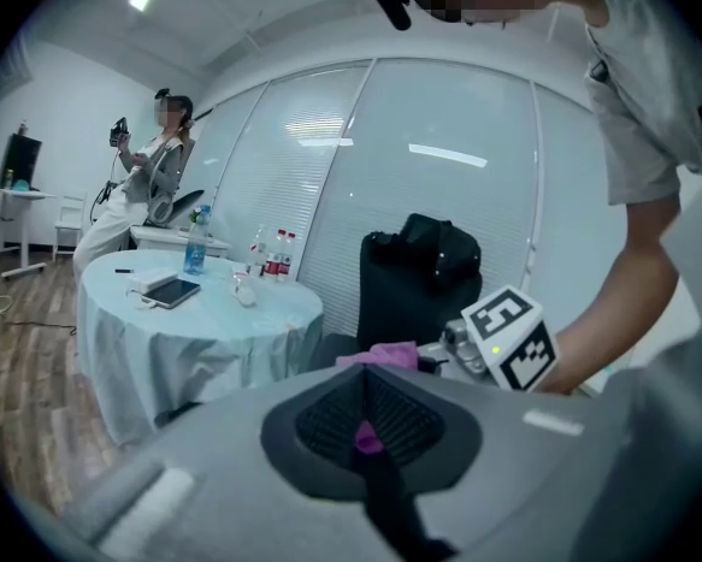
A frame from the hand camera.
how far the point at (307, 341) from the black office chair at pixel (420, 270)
The distance is about 462 mm.
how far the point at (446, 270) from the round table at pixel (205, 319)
The distance is about 707 mm.
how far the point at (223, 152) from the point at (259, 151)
The distance is about 588 mm.
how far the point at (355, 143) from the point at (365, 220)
The distance is about 503 mm.
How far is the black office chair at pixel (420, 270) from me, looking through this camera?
About 646 mm.
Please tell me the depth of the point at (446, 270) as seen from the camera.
Maybe 600 mm.
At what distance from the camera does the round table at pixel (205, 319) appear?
Estimated at 307 mm.
